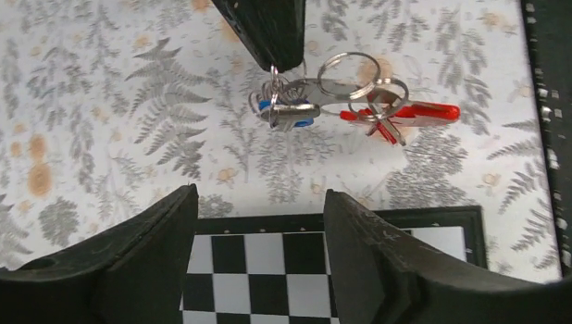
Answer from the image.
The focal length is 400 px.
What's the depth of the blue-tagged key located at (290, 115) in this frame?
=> 16.1 centimetres.
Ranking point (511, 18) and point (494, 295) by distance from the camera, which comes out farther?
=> Point (511, 18).
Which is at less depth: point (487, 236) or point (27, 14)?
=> Point (487, 236).
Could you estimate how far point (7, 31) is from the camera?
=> 49.2 centimetres.
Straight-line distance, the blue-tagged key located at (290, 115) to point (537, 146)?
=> 24.5 centimetres.
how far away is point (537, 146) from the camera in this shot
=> 31.4 centimetres.
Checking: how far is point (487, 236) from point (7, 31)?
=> 59.5 centimetres.
